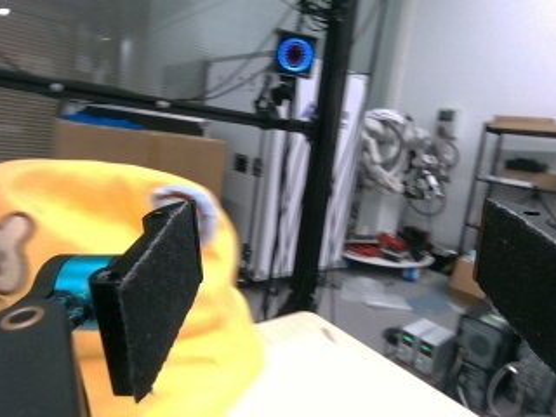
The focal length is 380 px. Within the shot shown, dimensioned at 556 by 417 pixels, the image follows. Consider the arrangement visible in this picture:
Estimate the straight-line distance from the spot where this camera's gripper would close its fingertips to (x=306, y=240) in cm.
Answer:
133.8

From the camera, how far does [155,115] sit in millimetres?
1900

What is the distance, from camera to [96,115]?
1.738m

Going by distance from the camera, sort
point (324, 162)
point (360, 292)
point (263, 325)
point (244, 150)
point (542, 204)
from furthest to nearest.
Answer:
point (542, 204) > point (360, 292) > point (244, 150) > point (324, 162) > point (263, 325)

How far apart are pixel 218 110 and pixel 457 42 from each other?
2.895 m

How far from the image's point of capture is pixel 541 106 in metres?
2.730

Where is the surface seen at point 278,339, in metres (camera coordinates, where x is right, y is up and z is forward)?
(0.002, -0.216, 0.621)

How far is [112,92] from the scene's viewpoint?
3.217 feet

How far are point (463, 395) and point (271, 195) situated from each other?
129.9 cm

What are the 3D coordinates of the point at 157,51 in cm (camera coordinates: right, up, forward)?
(-77.8, 101.7, 247.5)

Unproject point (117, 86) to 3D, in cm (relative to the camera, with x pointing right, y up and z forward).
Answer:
(-99.4, 76.0, 239.0)

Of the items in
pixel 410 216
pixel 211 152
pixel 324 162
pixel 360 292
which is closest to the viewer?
pixel 324 162

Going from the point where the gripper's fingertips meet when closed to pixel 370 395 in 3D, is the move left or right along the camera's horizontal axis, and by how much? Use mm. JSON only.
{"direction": "right", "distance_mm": 104}

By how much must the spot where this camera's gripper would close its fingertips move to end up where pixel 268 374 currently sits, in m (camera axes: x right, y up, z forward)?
(-0.027, -0.214, 0.389)

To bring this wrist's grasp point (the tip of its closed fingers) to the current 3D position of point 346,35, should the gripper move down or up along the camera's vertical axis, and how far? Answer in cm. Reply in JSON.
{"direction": "up", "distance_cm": 61.8}

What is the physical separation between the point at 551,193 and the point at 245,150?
7.518ft

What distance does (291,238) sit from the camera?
5.102 ft

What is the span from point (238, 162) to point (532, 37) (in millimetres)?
2461

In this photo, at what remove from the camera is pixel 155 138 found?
1740 millimetres

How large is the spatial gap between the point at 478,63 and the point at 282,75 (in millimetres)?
2634

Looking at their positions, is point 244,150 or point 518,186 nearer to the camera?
point 244,150

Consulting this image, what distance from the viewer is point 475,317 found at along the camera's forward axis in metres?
1.452

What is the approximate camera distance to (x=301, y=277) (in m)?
1.451

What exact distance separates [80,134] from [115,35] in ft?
3.517

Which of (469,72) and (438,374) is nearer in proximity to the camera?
(438,374)

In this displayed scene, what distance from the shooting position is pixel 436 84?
10.959ft

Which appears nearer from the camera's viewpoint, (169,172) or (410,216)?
(169,172)
